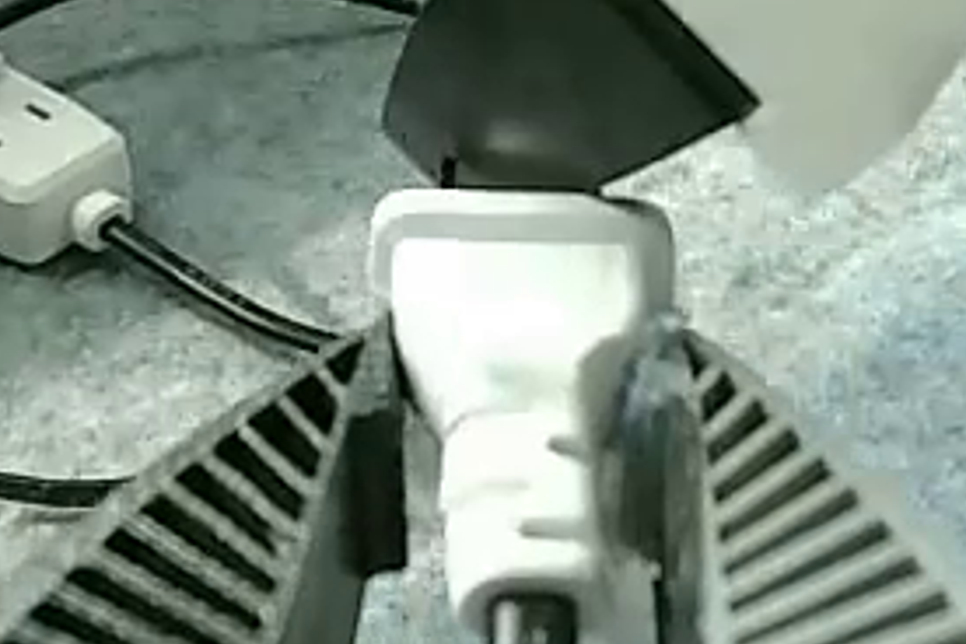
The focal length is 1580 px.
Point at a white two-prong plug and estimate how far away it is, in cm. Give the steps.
Position in the image: (516, 292)
Opposite edges: (510, 194), (591, 585)
Size in pixels = √((591 − 510)² + (585 − 194)²) = 399 px
True size ≈ 3.2 cm
Depth = focal length × true size / size in pixels = 1580 × 3.2 / 399 = 12.7 cm
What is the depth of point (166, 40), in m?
0.365
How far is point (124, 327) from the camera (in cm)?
28.3
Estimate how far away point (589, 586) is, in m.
0.116
